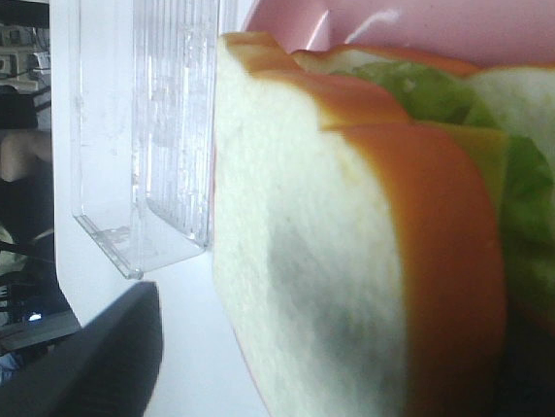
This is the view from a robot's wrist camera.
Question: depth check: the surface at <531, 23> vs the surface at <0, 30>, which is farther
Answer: The surface at <0, 30>.

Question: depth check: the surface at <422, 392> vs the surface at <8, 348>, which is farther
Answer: The surface at <8, 348>.

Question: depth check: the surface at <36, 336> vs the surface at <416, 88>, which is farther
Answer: The surface at <36, 336>.

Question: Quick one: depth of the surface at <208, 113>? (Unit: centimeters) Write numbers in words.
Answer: Thirty centimetres.

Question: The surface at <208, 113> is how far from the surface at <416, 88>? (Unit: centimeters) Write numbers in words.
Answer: Eighteen centimetres.

